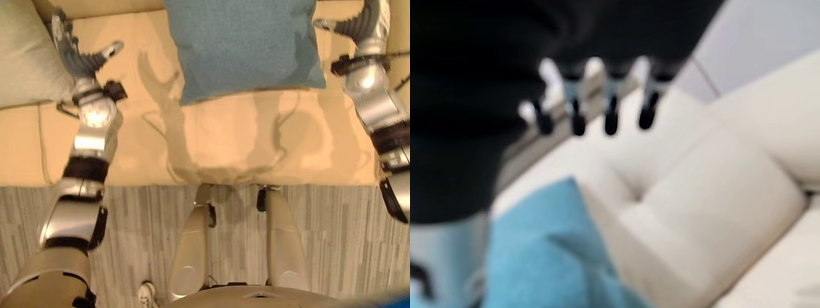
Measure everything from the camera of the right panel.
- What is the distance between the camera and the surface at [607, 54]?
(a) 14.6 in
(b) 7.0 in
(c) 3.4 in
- (c) 3.4 in
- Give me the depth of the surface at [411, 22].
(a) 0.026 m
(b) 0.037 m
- (b) 0.037 m
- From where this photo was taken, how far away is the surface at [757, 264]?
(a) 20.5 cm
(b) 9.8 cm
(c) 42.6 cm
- (c) 42.6 cm
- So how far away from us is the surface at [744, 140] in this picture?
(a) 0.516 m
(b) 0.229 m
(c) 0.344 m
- (a) 0.516 m
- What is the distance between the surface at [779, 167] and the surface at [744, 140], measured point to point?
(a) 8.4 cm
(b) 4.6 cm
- (a) 8.4 cm
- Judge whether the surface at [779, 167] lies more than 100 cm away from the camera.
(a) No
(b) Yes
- (a) No
